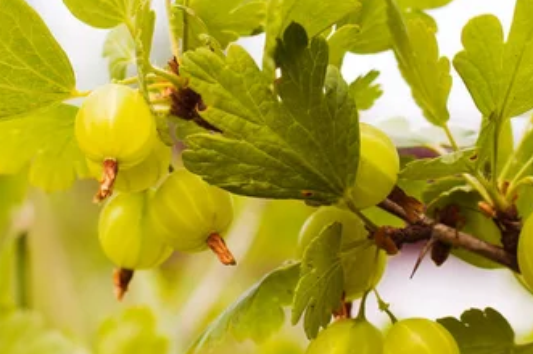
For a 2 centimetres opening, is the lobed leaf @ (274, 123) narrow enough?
no
